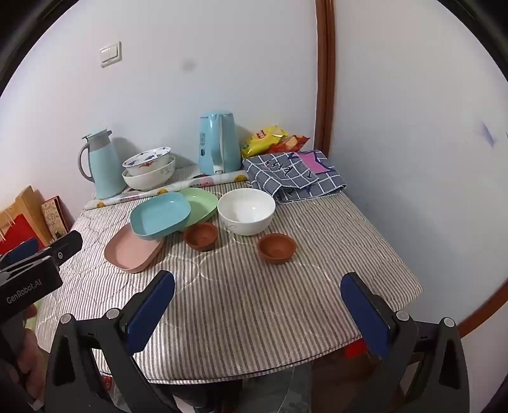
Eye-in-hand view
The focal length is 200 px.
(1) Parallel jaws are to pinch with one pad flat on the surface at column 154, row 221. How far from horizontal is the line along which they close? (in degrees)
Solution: 85
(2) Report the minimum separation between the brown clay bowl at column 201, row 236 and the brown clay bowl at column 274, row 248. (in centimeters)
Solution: 8.3
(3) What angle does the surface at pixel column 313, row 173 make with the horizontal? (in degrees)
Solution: 24
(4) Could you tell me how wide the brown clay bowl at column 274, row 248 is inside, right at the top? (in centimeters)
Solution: 6.3
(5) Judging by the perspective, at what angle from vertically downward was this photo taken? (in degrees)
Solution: 53
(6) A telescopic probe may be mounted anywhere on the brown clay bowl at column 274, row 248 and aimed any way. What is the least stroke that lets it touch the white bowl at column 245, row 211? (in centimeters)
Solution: 1.1
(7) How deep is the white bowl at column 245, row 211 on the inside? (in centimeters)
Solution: 4.8
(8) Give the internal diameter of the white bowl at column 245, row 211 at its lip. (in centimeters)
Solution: 11.6
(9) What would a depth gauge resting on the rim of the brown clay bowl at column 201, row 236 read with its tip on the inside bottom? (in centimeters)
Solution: 1.9
